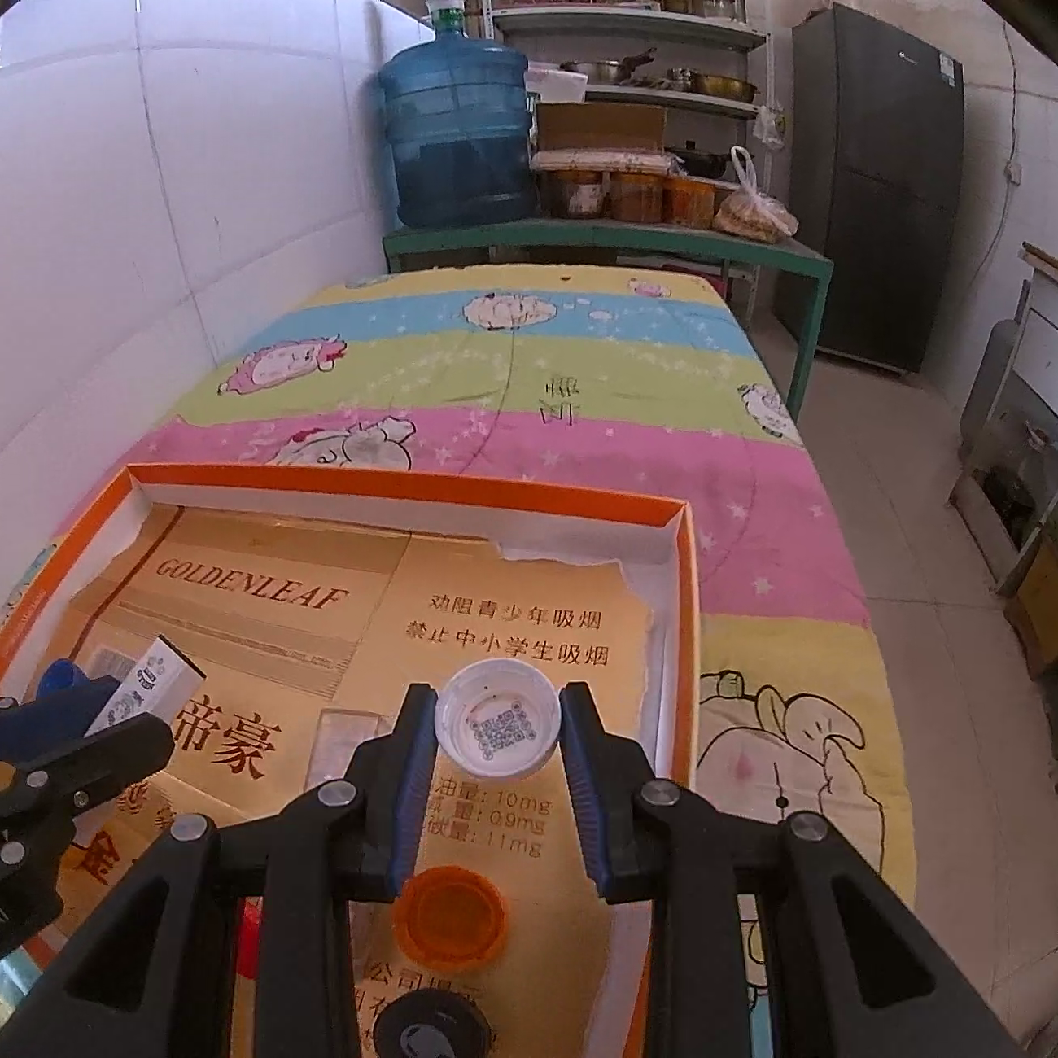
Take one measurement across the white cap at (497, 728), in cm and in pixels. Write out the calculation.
Real size ≈ 2.9 cm
Endpoints: (497, 658), (497, 778)
Apparent size = 778 - 658 = 120 px
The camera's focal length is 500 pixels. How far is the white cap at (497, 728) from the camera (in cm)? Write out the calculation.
Distance from the camera = focal length × real size / apparent size = 500 × 2.9 / 120 = 12.1 cm
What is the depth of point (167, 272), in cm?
33.0
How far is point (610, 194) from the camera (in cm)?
70.0
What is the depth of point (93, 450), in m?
0.298
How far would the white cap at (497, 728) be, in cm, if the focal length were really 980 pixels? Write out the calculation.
Distance from the camera = focal length × real size / apparent size = 980 × 2.9 / 120 = 23.7 cm
